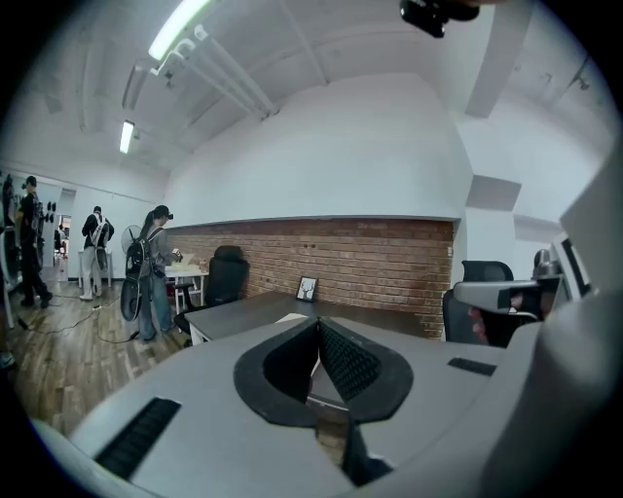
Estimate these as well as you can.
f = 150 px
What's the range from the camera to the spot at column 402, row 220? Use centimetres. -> 93.6
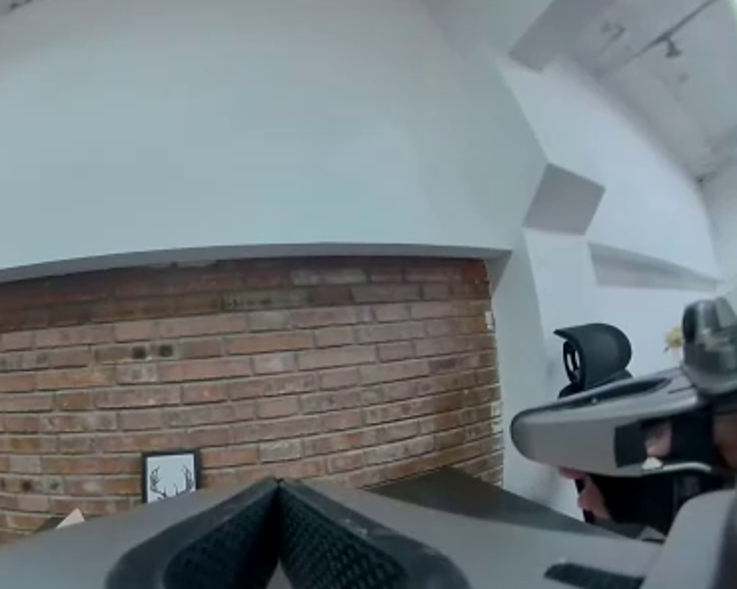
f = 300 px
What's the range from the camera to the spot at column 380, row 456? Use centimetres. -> 79.5
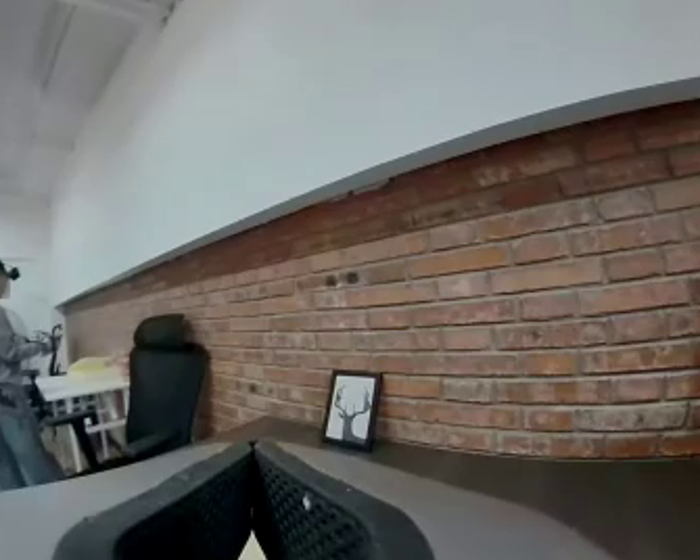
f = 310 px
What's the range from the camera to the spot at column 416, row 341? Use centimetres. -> 77.5
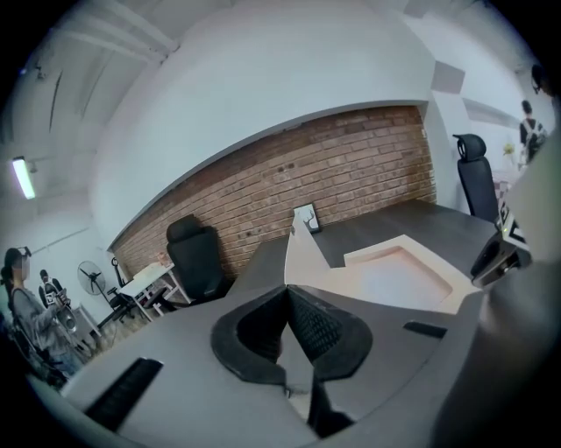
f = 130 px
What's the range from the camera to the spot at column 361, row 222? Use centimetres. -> 70.3
